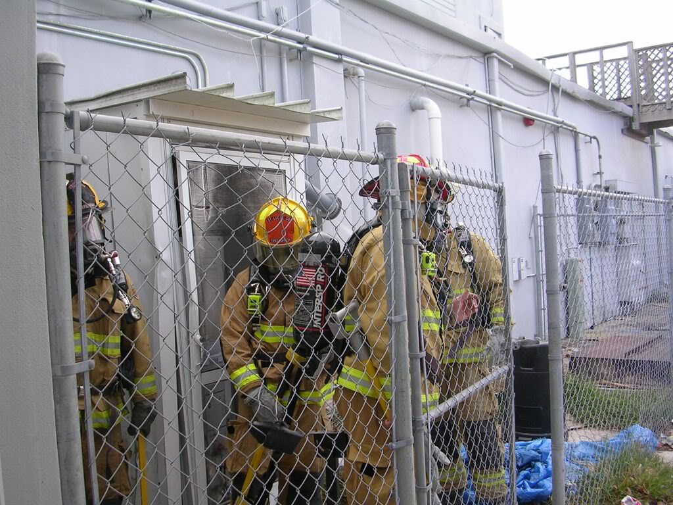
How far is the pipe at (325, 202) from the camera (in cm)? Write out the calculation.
Endpoints: (305, 192), (341, 210)
Physical span ≈ 27.4 cm
Span in pixels = √((341 − 305)² + (210 − 192)²) = 40 px
Focal length ≈ 740 px
Depth = focal length × physical span ÷ span in pixels = 740 × 27.4 ÷ 40 = 506.9 cm
